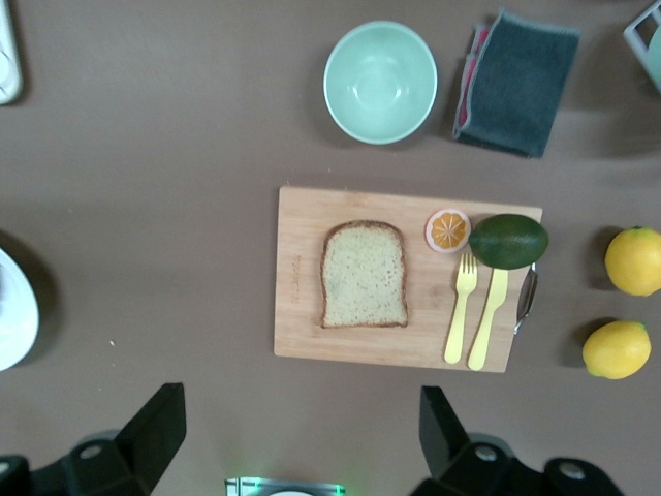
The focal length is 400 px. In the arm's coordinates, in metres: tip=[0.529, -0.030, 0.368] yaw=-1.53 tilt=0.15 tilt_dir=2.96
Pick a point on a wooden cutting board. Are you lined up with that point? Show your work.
Wooden cutting board: pixel (311, 212)
Spot straight below the gripper: (330, 223)
Error right in the image ≈ -0.024 m
Error up in the image ≈ 0.014 m
Image right, in the arm's axes = (cos(yaw), sin(yaw)) = (cos(-1.53), sin(-1.53)) = (0.041, -0.999)
Image up, in the arm's axes = (-sin(yaw), cos(yaw)) = (0.999, 0.041)
Move = error right × image right + error up × image up = -0.024 × (0.041, -0.999) + 0.014 × (0.999, 0.041) = (0.013, 0.025) m
Target = tip + move = (0.529, -0.030) + (0.013, 0.025) = (0.542, -0.005) m
Distance to move = √(0.013² + 0.025²) = 0.028 m
Lined up (within 0.02 m)? 0.028 ≥ 0.02, so no
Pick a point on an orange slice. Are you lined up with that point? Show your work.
Orange slice: pixel (448, 226)
Spot straight below the gripper: (330, 223)
Error right in the image ≈ 0.148 m
Error up in the image ≈ -0.004 m
Image right, in the arm's axes = (cos(yaw), sin(yaw)) = (cos(-1.53), sin(-1.53)) = (0.041, -0.999)
Image up, in the arm's axes = (-sin(yaw), cos(yaw)) = (0.999, 0.041)
Move = error right × image right + error up × image up = 0.148 × (0.041, -0.999) + (-0.004) × (0.999, 0.041) = (0.002, -0.148) m
Target = tip + move = (0.529, -0.030) + (0.002, -0.148) = (0.531, -0.178) m
Distance to move = √(0.002² + (-0.148)²) = 0.148 m
Lined up (within 0.02 m)? 0.148 ≥ 0.02, so no
